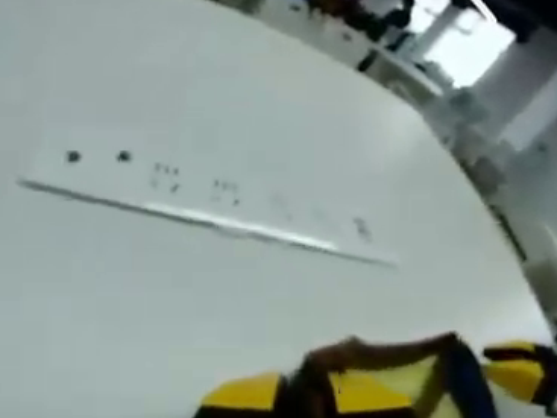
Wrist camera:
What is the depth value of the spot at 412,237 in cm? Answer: Looking through the camera, the spot at 412,237 is about 32.1 cm away.
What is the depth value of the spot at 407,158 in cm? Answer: Looking through the camera, the spot at 407,158 is about 49.5 cm away.
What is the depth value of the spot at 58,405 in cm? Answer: Looking through the camera, the spot at 58,405 is about 8.8 cm away.
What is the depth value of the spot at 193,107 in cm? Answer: Looking through the camera, the spot at 193,107 is about 27.3 cm away.
